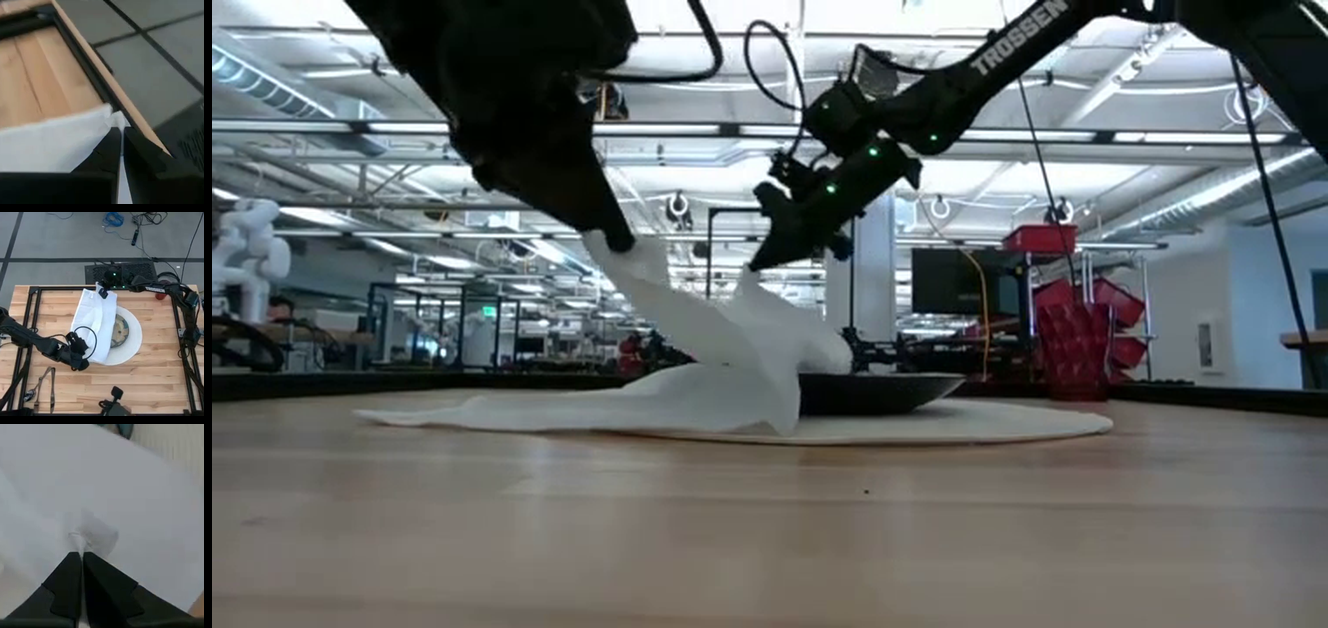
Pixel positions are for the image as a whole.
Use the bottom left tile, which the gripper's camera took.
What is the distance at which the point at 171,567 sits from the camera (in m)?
0.194

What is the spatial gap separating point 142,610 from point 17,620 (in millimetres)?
36

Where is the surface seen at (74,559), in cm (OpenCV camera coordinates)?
(-1.0, 1.2, 9.4)

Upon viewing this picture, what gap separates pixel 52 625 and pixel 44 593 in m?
0.035

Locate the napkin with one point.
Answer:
[89, 536]

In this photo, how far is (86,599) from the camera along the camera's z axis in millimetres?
92

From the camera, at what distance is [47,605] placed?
0.201 feet

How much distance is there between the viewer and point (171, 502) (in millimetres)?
212

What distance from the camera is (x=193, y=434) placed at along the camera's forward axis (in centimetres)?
26.6

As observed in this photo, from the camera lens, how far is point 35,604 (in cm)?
6.1

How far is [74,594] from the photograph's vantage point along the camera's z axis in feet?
0.223

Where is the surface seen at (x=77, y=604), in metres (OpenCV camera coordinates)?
(-0.006, 0.019, 0.065)

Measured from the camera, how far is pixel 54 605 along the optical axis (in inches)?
2.42
